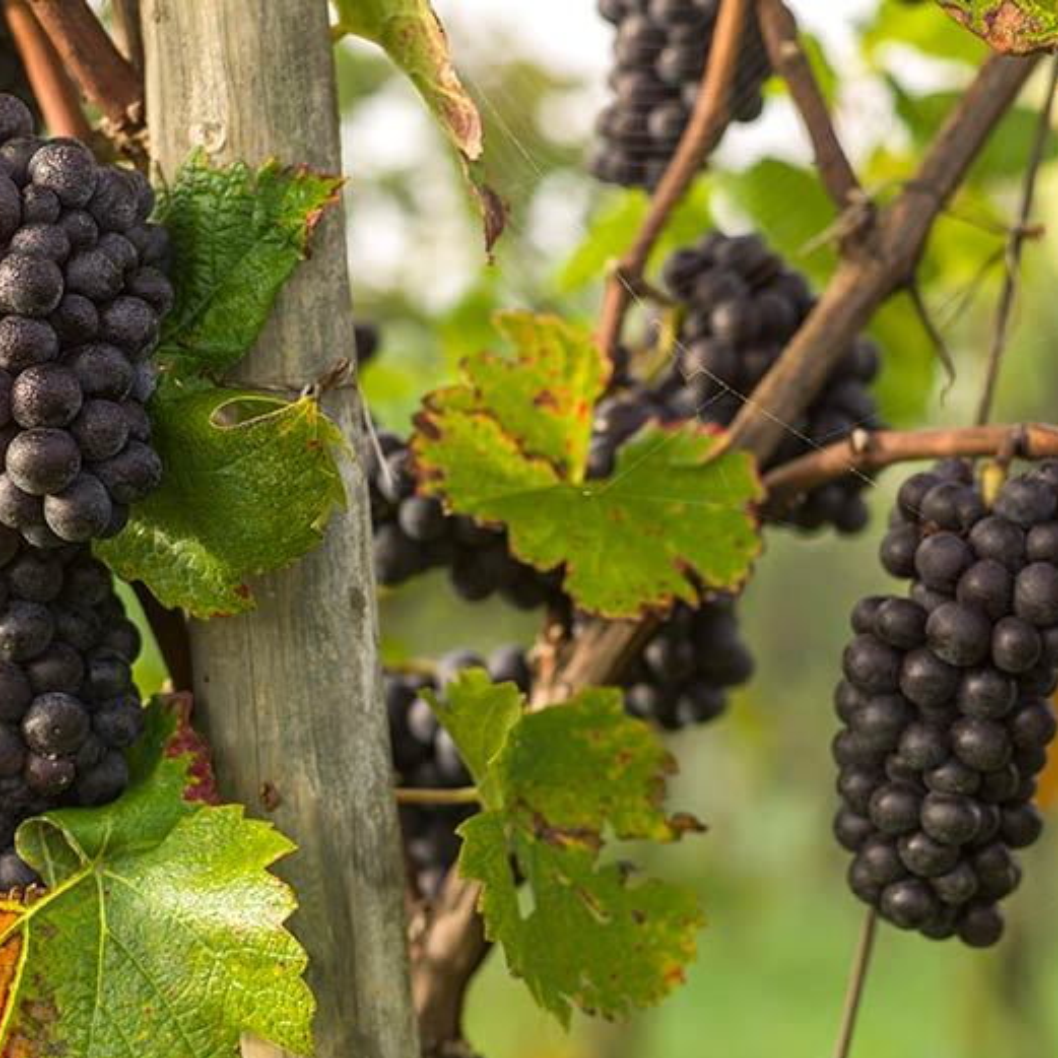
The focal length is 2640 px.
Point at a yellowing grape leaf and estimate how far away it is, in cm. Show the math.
Location: (551, 494)
Edge pixels: (445, 388), (742, 579)
Size in pixels = √((742 − 445)² + (579 − 388)²) = 353 px
Physical size ≈ 9.4 cm
Distance from the camera = focal length × physical size / size in pixels = 2640 × 9.4 / 353 = 70.3 cm
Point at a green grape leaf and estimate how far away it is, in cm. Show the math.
Location: (563, 845)
Edge pixels: (514, 687), (624, 1012)
Size in pixels = √((624 − 514)² + (1012 − 687)²) = 343 px
Physical size ≈ 8.8 cm
Distance from the camera = focal length × physical size / size in pixels = 2640 × 8.8 / 343 = 67.7 cm
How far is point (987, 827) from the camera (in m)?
0.658
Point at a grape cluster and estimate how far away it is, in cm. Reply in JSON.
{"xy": [11, 492], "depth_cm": 56.6}
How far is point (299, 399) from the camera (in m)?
0.597
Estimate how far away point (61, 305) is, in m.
0.567
